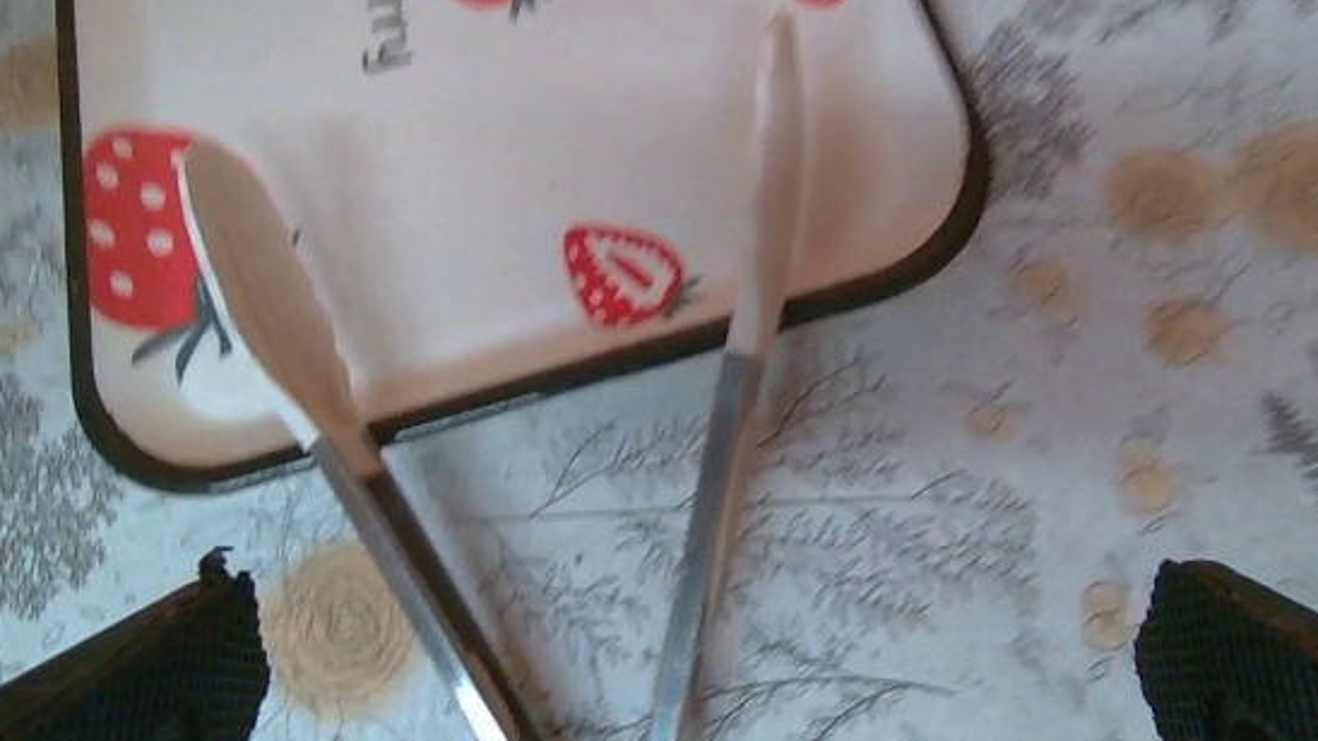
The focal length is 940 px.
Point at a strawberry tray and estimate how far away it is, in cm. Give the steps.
Location: (636, 34)
Edge pixels: (63, 99), (947, 64)
Span in the image = √((947 - 63)² + (99 - 64)²) = 885 px
Real span ≈ 28.2 cm
Depth = focal length · real span / span in the image = 940 · 28.2 / 885 = 30.0 cm
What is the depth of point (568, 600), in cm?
24.5
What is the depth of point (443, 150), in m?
0.29
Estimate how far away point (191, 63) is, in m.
0.31
